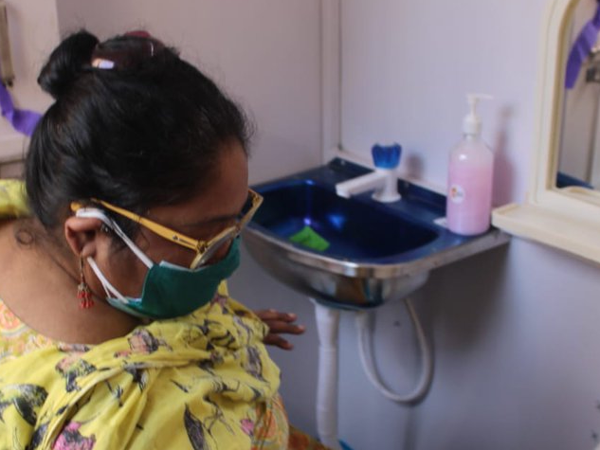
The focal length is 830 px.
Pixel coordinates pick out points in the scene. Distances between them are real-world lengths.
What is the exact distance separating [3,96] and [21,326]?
0.62 meters

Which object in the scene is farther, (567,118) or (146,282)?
(567,118)

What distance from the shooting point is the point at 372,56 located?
1841mm

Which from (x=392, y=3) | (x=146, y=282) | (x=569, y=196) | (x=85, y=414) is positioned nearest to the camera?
(x=85, y=414)

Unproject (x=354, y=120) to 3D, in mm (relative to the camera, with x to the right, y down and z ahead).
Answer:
(124, -239, 1945)

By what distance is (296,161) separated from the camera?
2.00m

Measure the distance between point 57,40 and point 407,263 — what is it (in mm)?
733

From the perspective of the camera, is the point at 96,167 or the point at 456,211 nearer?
the point at 96,167

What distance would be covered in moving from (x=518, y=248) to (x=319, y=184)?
0.50 meters

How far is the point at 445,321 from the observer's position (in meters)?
1.80

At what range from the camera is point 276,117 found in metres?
1.92

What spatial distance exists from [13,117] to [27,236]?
18.5 inches

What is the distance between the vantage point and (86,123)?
92cm

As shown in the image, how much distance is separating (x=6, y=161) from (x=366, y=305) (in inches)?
27.6

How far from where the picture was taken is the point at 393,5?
175cm

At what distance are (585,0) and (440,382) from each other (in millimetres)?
875

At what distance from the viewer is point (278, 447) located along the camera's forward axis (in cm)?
107

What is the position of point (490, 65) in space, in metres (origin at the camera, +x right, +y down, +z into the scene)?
(0.35, -0.29, 1.57)

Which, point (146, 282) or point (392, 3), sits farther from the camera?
point (392, 3)

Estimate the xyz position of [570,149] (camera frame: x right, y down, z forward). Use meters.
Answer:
(0.47, -0.13, 1.49)

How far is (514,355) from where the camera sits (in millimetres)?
1658

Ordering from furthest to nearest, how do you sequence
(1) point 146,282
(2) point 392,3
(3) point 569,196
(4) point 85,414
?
(2) point 392,3 → (3) point 569,196 → (1) point 146,282 → (4) point 85,414

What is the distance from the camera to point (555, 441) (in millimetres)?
1609
